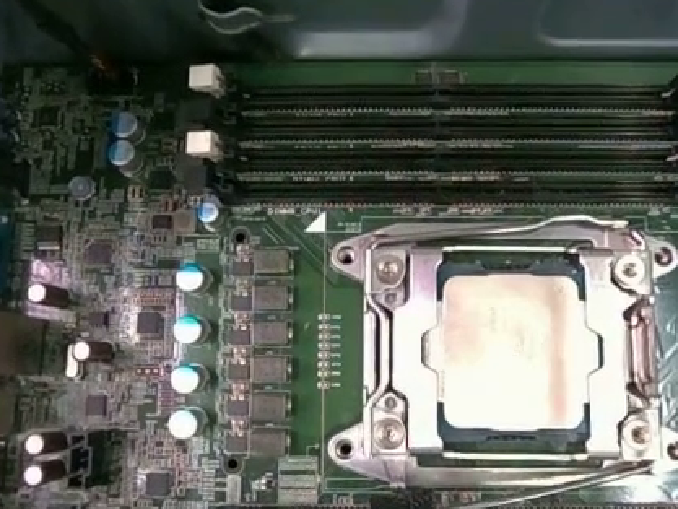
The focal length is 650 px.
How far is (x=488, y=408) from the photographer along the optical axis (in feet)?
0.574

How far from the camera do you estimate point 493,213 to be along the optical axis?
0.191m

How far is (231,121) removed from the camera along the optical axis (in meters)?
0.189

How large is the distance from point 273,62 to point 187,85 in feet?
0.092

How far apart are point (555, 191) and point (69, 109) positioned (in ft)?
0.499

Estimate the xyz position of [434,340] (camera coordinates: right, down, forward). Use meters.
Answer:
(0.027, 0.024, 0.180)

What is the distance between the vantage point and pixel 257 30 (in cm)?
19.3

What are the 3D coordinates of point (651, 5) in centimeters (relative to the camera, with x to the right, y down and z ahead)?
(8.6, -6.9, 17.5)

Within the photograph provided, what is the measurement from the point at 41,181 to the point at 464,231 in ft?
0.427

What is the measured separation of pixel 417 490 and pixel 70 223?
0.426 feet

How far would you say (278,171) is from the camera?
0.197 metres

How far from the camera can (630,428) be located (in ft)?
0.569

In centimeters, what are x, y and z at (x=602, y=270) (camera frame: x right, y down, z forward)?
(7.5, 0.5, 18.2)

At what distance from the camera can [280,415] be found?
0.181 meters

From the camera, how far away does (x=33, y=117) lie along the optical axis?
20.7 centimetres

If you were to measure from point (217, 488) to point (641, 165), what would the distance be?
0.156m

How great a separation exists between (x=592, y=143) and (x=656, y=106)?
23 millimetres

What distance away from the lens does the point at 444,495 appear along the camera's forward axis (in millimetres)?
178

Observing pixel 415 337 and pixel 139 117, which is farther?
pixel 139 117
